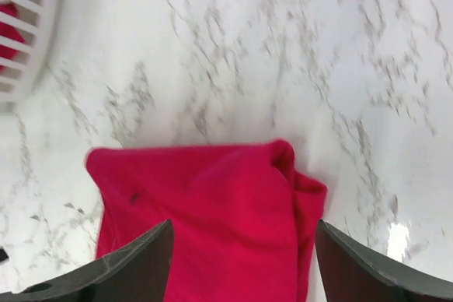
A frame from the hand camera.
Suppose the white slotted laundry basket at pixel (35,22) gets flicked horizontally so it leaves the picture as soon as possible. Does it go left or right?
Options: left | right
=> left
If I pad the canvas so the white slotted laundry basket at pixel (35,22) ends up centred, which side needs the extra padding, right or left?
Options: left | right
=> left
